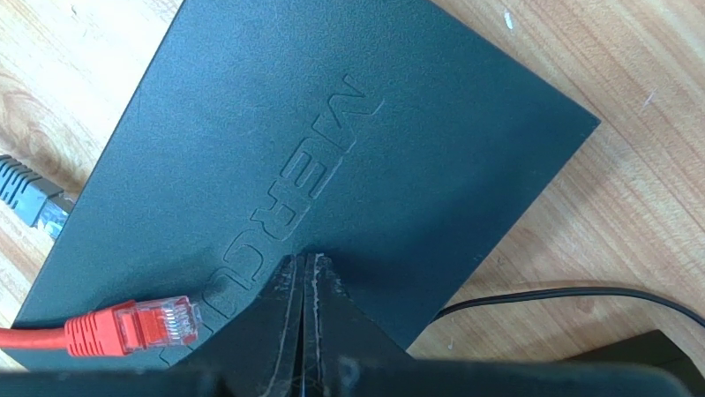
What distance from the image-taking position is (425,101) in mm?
138

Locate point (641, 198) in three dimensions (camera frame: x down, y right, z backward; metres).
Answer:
(0.000, 0.079, -0.163)

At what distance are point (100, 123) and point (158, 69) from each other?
0.05 metres

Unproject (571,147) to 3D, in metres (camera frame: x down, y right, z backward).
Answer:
(-0.012, 0.051, -0.138)

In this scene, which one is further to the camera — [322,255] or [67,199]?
[67,199]

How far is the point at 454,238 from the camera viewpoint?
14.6cm

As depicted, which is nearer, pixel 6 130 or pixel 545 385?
pixel 545 385

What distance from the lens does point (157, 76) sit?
0.473 feet

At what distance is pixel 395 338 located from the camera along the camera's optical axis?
0.15 meters

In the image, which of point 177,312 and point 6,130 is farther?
point 6,130

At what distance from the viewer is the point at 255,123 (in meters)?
0.14

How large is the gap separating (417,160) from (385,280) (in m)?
0.03

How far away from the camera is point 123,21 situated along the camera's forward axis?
16.9 cm

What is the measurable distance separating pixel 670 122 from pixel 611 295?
5.1cm

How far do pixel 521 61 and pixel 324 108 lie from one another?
0.06 metres

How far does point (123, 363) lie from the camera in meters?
0.17

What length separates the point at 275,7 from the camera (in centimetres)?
13.7

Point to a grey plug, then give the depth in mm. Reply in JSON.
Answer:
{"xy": [26, 191], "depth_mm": 167}
